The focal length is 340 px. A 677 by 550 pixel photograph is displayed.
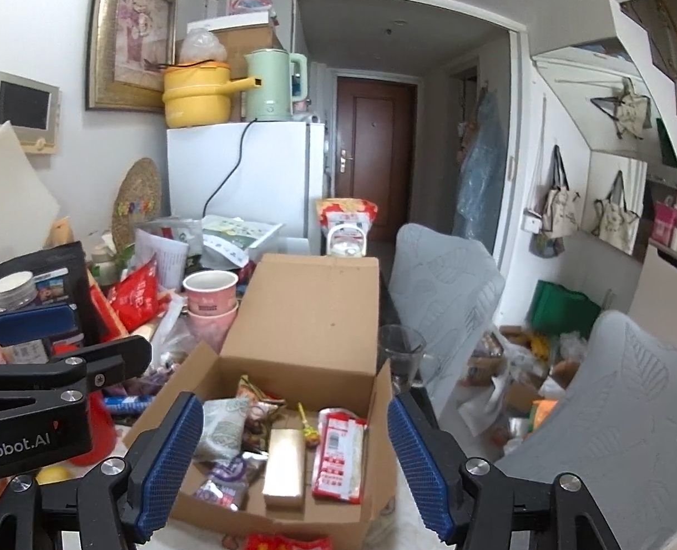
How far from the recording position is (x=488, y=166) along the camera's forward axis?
1.873 metres

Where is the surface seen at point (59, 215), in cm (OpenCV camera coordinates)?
(-59.9, -14.8, 55.6)

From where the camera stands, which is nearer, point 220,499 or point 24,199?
point 220,499

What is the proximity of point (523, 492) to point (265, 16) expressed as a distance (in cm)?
132.5

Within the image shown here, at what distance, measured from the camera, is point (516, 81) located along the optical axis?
1.480 meters

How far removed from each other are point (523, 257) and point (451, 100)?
1748 millimetres

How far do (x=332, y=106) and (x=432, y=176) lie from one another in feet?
4.354

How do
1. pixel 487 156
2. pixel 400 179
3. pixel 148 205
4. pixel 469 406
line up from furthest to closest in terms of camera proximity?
pixel 400 179, pixel 487 156, pixel 469 406, pixel 148 205

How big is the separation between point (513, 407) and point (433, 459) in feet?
5.200

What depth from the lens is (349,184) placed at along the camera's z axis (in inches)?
150.05

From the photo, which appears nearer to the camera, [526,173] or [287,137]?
[287,137]

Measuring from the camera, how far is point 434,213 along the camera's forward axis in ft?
10.527

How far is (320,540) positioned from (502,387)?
144.8 cm

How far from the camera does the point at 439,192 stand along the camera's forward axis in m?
3.112

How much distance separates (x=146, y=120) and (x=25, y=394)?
1125mm

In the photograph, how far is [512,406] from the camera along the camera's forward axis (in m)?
1.348

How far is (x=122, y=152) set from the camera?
2.620 feet

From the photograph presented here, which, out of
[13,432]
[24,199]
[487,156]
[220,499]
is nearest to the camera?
[13,432]

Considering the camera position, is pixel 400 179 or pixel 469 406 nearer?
pixel 469 406

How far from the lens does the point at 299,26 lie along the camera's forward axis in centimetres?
161.7

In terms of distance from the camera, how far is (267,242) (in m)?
0.692

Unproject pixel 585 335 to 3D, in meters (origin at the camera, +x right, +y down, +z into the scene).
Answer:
(1.545, 0.322, 1.688)

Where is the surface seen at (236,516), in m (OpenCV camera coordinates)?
(-0.089, 0.222, 0.247)
